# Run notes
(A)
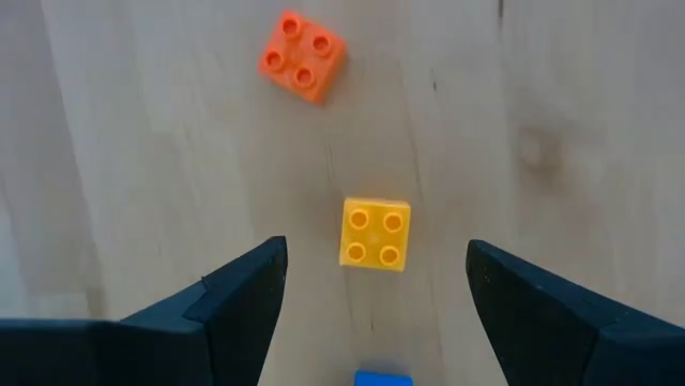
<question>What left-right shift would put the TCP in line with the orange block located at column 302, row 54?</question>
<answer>Left by 3.0 cm.</answer>
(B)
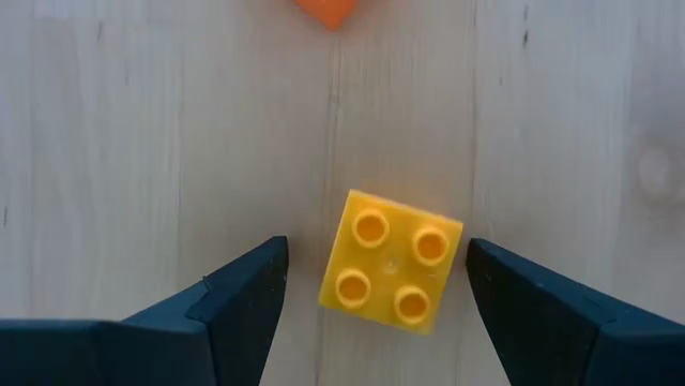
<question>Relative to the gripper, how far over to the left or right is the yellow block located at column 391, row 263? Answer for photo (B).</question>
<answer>Right by 0.2 cm.</answer>
